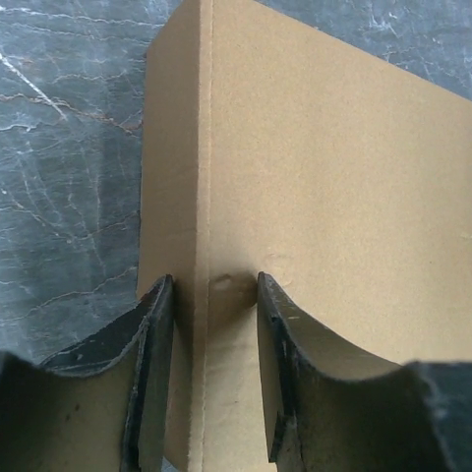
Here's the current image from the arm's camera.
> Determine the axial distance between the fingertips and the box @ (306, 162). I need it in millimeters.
Still 48 mm.
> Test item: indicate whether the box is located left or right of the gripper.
Hmm, right.
